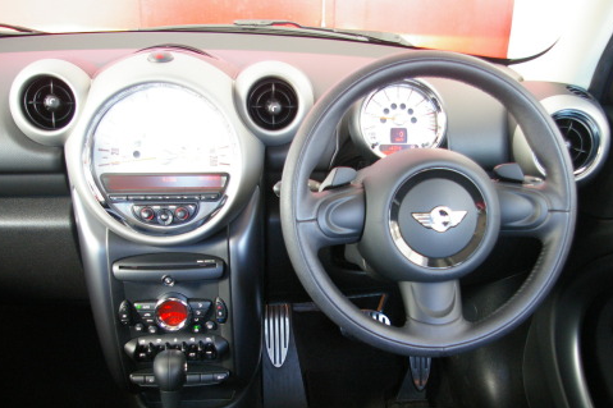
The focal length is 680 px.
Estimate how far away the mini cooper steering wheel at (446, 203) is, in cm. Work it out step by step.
Edges: (427, 50), (427, 357)
Actual size ≈ 38.2 cm
Apparent size = 357 - 50 = 307 px
Depth = focal length * actual size / apparent size = 680 * 38.2 / 307 = 84.6 cm
